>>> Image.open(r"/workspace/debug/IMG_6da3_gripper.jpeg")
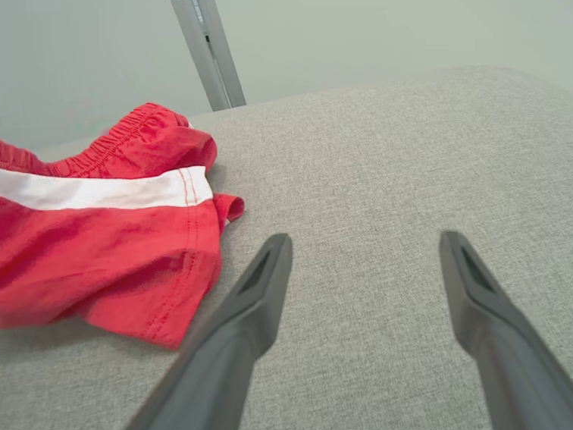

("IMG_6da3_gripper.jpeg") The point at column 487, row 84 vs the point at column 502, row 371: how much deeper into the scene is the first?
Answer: 12.7 inches.
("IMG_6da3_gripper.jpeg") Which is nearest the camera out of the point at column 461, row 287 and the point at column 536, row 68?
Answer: The point at column 461, row 287.
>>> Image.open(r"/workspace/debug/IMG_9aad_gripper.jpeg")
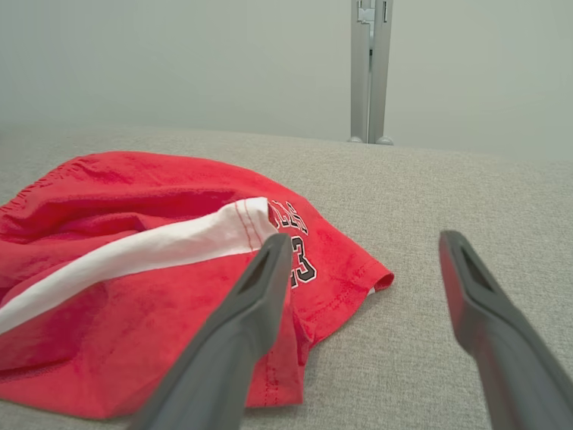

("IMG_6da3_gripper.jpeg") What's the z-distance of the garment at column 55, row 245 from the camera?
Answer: 9.4 inches.
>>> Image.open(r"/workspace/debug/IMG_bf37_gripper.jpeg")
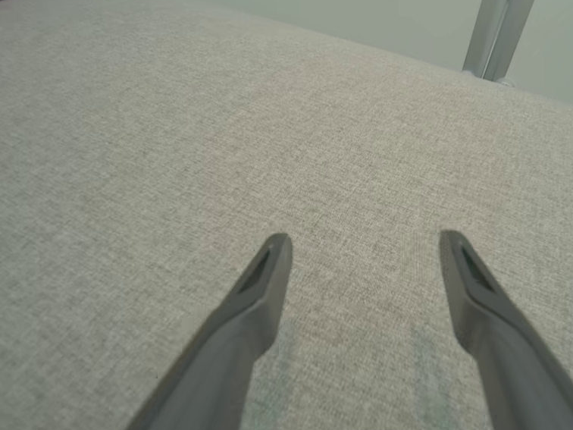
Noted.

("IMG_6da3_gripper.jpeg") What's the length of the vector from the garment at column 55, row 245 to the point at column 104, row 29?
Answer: 23.6 inches.
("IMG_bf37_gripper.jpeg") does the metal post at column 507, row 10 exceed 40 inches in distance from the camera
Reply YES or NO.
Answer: NO.
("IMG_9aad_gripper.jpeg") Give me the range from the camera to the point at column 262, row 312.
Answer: 3.5 inches.
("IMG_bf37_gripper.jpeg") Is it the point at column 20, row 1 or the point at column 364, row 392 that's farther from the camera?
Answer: The point at column 20, row 1.
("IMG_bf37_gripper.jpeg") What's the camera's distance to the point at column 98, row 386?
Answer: 4.7 inches.
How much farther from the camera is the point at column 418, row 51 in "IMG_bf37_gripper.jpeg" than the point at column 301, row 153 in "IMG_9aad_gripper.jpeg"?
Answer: 5.7 inches.
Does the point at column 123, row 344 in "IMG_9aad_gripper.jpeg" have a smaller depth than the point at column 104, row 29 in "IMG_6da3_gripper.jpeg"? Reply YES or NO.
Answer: YES.
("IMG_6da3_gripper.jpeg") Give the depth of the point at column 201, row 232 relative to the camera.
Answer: 9.1 inches.
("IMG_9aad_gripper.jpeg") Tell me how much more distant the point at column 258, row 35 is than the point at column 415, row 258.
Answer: 17.9 inches.
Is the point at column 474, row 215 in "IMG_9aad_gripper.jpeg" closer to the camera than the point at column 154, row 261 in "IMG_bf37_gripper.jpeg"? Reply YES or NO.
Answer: NO.
